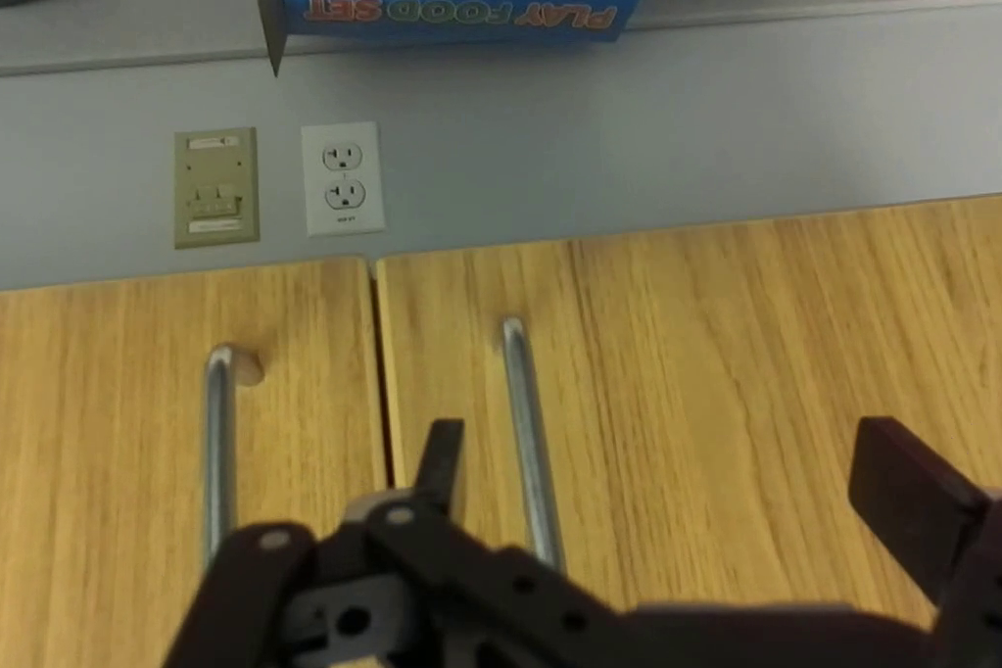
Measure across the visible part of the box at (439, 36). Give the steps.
Actual span: about 30.0 cm
Edges: (264, 36), (618, 36)
Apparent span = 618 - 264 = 354 px
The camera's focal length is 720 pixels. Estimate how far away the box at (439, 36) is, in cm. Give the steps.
Distance from the camera = focal length * actual span / apparent span = 720 * 30.0 / 354 = 61.0 cm
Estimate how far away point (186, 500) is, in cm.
19.9
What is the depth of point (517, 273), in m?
0.230
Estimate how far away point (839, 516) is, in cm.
21.2
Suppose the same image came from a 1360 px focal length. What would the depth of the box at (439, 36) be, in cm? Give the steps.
Distance from the camera = focal length * actual span / apparent span = 1360 * 30.0 / 354 = 115.3 cm
